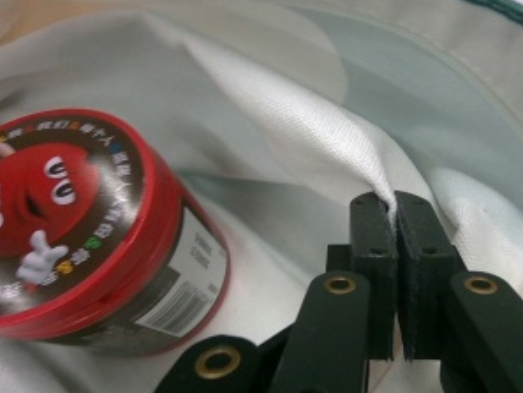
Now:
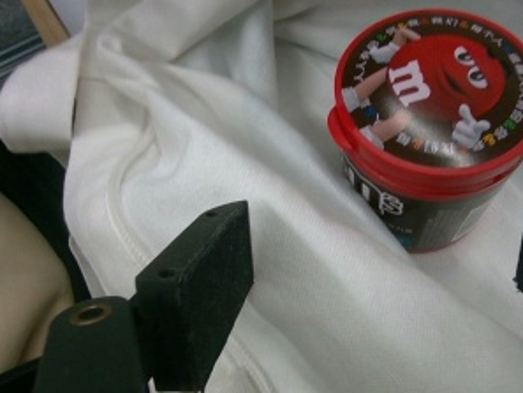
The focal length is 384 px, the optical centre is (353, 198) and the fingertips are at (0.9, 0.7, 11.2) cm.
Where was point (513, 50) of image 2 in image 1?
[122, 147]
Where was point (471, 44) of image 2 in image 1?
[69, 151]
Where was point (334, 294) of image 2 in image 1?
out of view
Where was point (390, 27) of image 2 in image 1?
out of view
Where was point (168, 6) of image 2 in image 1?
out of view
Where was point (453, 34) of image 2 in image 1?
[54, 141]
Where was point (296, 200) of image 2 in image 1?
out of view
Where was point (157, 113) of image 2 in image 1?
out of view
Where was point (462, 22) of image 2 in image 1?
[73, 123]
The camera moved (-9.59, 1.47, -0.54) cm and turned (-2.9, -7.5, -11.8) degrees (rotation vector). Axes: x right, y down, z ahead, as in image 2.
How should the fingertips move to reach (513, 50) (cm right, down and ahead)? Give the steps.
Same point in image 1: (122, 147)
Lens distortion: small
With the camera's turn undone = (122, 147) rotated by (2.9, 7.5, 11.8) degrees = (199, 92)
Shift in x = 199 − 513 = -314 px
Pixels from centre = 199 − 353 = -154 px
Depth = (focal length × move right − pixels from centre × move ahead) / shift = (384 × (-9.59) − (-154) × (-0.54)) / (-314) = (-3682.56 − 83.16) / (-314) = -3765.72 / (-314) = 12.0 cm
Right of the camera = (x − centre x) × depth / focal length = (513 − 353) × 12.0 / 384 = 5.0 cm
Down from the camera = (y − centre y) × depth / focal length = (50 − 198) × 12.0 / 384 = -4.6 cm
Offset = (right, down, depth) − fingertips = (5.0, -4.6, 12.0) − (0.9, 0.7, 11.2) = (4.1, -5.3, 0.8) cm
Between the fingers? no
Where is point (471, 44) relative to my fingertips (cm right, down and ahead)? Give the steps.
Same point in image 1: (69, 151)
Lens distortion: small
With the camera's turn undone = (69, 151) rotated by (2.9, 7.5, 11.8) degrees = (153, 87)
Shift in x = 153 − 471 = -318 px
Pixels from centre = 153 − 353 = -200 px
Depth = (focal length × move right − pixels from centre × move ahead) / shift = (384 × (-9.59) − (-200) × (-0.54)) / (-318) = (-3682.56 − 108) / (-318) = -3790.56 / (-318) = 11.9 cm
Right of the camera = (x − centre x) × depth / focal length = (471 − 353) × 11.9 / 384 = 3.7 cm
Down from the camera = (y − centre y) × depth / focal length = (44 − 198) × 11.9 / 384 = -4.8 cm
Offset = (right, down, depth) − fingertips = (3.7, -4.8, 11.9) − (0.9, 0.7, 11.2) = (2.8, -5.5, 0.7) cm
Between the fingers? no
